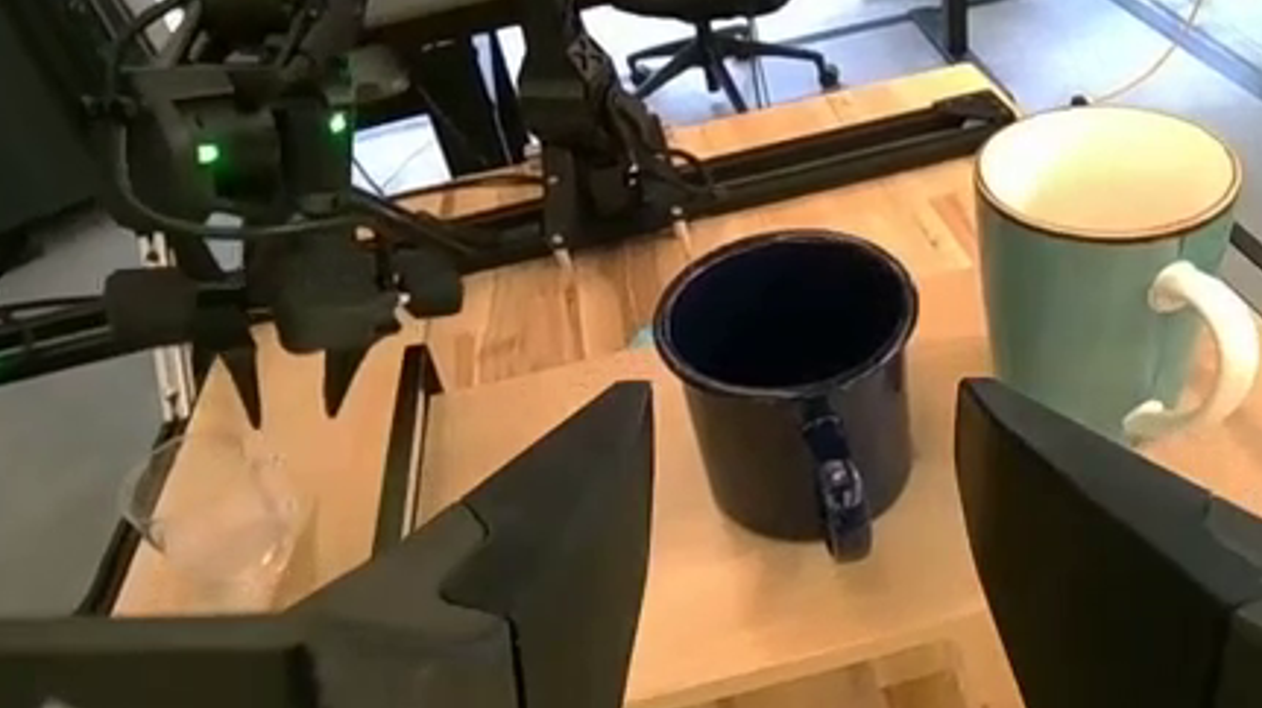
Question: Would you mind estimating how wide the black mug @ (789, 311) is?
[1] 0.083 metres
[2] 0.278 metres
[3] 0.508 metres
[4] 0.152 metres
Answer: 1

Question: How long is the black mug @ (789, 311), as best you can tell?
[1] 0.125 metres
[2] 0.239 metres
Answer: 1

Question: Work out whether the black mug @ (789, 311) or the teal mug @ (1108, 182) is the more distant one.
[1] the teal mug
[2] the black mug
Answer: 2

